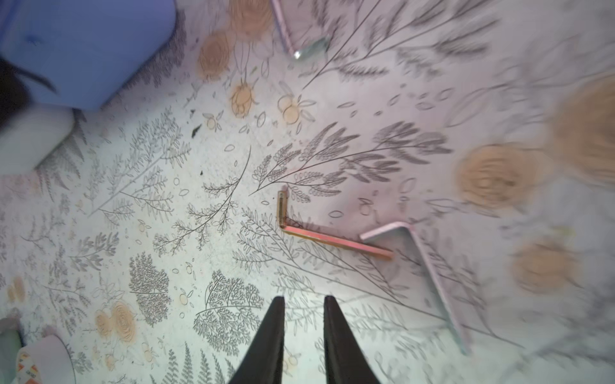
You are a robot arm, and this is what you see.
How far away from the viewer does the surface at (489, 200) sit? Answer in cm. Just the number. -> 9.5
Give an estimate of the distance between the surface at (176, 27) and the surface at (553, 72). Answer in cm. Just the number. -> 22.3
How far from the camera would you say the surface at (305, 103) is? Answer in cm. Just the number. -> 12.6
